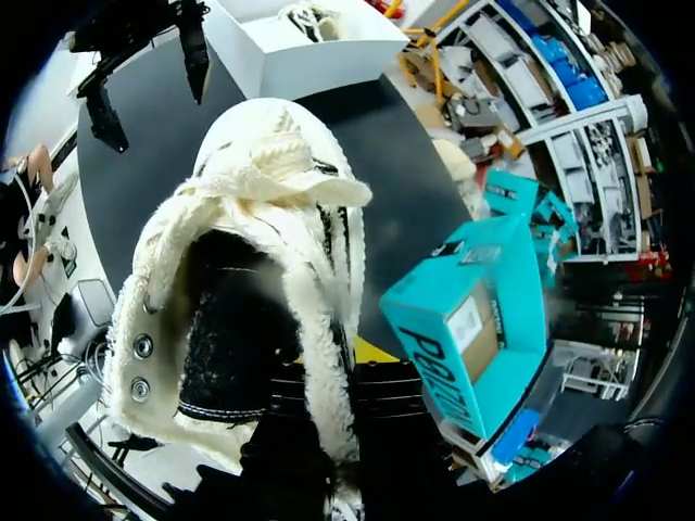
Q1. In this picture, how far from the camera is point (451, 129)?
[A] 27 in
[B] 53 in
A1. B

Q2. Is point (512, 375) set back farther from the camera than point (467, 140)?
[A] No
[B] Yes
A2. A

Q3. Say the depth of point (542, 248).
[A] 23 in
[B] 40 in
A3. B

Q4. Point (469, 245) is less than 6 in from camera, true?
[A] No
[B] Yes
A4. A

